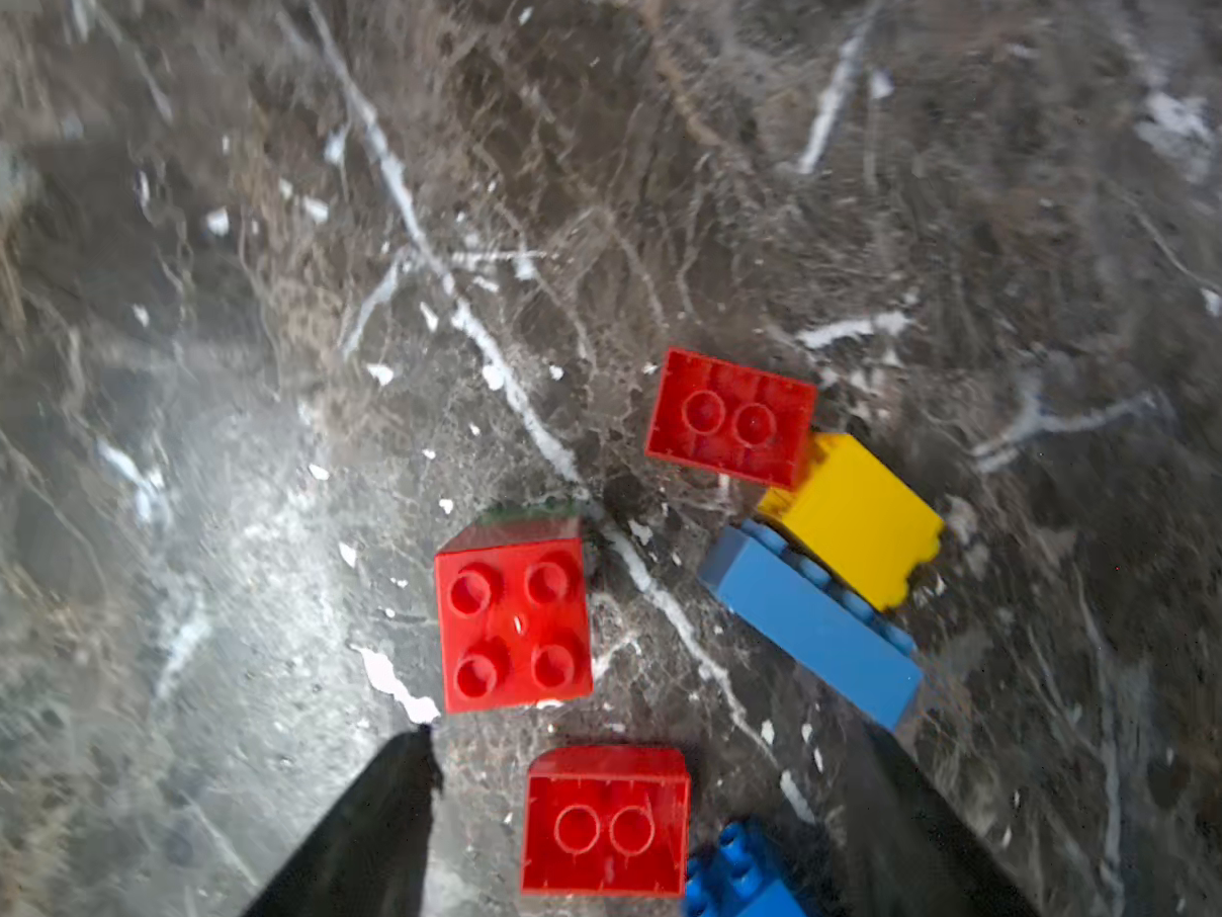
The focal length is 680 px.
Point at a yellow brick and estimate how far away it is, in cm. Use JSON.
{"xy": [855, 517], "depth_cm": 20.0}
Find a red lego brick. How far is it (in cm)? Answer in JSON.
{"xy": [606, 837], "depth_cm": 20.0}
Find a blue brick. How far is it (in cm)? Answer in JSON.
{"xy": [761, 576], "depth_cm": 19.7}
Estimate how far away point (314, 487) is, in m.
0.218
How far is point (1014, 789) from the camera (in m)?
0.231
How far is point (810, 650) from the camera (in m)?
0.197
